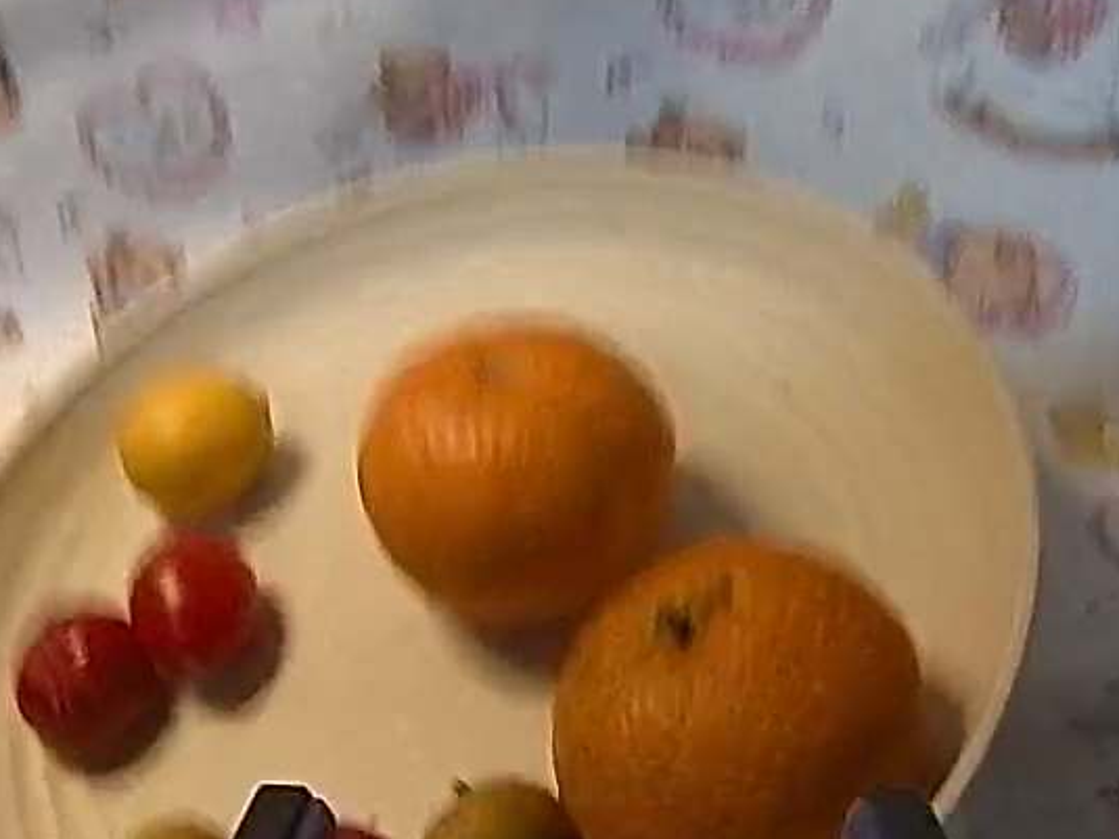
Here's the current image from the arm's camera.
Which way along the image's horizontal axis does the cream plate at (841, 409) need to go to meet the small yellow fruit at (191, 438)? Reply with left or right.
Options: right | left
left
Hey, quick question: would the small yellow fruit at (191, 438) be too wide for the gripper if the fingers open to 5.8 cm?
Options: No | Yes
No
